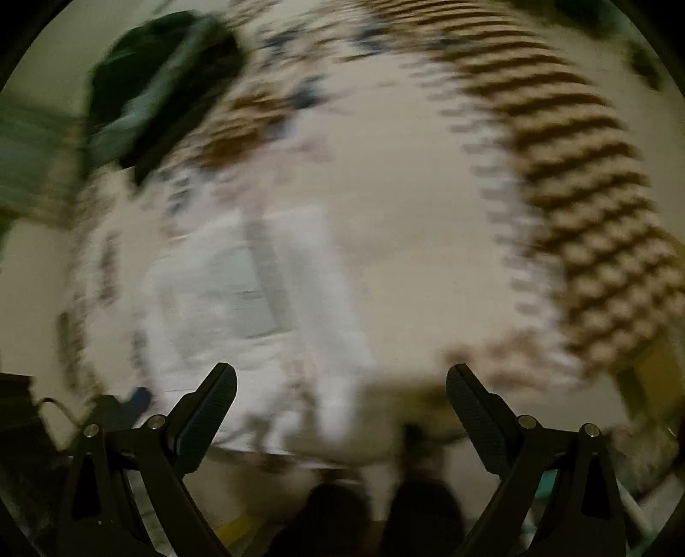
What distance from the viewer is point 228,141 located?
294mm

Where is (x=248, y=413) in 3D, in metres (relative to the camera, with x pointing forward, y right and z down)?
(0.253, -0.104, 0.132)

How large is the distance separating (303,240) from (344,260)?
0.044 meters

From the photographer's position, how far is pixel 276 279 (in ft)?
0.814

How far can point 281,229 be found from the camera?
24.3cm

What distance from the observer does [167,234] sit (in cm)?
32.7

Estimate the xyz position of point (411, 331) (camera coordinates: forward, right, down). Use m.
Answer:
(0.201, 0.054, 0.031)

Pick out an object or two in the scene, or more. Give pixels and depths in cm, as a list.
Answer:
- folded pants (252, 309): 25.9 cm

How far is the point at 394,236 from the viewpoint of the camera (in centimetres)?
20.9

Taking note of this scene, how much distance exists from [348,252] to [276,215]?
0.087 meters

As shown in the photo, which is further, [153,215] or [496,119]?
[153,215]

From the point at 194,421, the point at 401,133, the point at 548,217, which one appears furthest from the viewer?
the point at 401,133

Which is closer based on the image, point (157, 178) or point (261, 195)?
point (261, 195)

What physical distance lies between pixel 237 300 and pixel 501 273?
0.834ft

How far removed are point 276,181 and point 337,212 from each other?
8.5cm

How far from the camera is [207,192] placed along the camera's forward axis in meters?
0.297

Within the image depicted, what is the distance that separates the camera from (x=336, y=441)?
0.216 m

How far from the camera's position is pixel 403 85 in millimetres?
207
